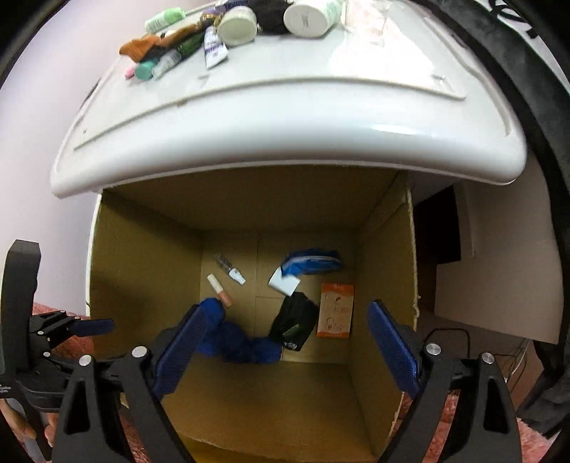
Can I get the width of the blue plastic packet at (313, 261), in mm?

48 mm

What distance separates the orange carton at (337, 298) from the camera, in mm?

412 mm

Need the closer of the white bin lid at (412, 100) and the blue plastic packet at (313, 261) to the camera.

the white bin lid

What's the physical length of the blue plastic packet at (313, 261), in mm?

115 mm

